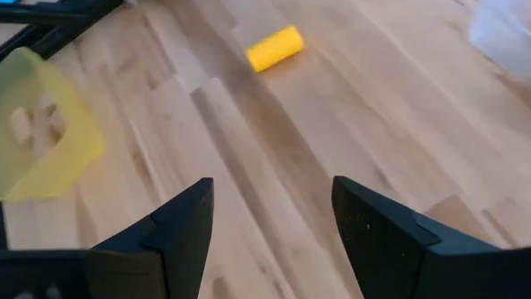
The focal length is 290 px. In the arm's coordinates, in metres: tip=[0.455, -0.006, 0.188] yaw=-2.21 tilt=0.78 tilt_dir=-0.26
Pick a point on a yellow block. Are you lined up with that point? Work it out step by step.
Yellow block: pixel (274, 48)
Where the gripper would land if lowered vertically: (327, 223)
Gap right in the picture ≈ -0.039 m
Gap up in the picture ≈ 0.189 m
Picture right, in the arm's axes = (cos(yaw), sin(yaw)) = (cos(-2.21), sin(-2.21)) = (-0.597, -0.803)
Picture up, in the arm's axes = (-sin(yaw), cos(yaw)) = (0.803, -0.597)
Move = gap right × picture right + gap up × picture up = -0.039 × (-0.597, -0.803) + 0.189 × (0.803, -0.597) = (0.175, -0.082) m
New position = tip + move = (0.455, -0.006) + (0.175, -0.082) = (0.630, -0.088) m
Length of the move = √(0.175² + (-0.082)²) = 0.193 m
Lined up (within 0.02 m)? 0.193 ≥ 0.02, so no
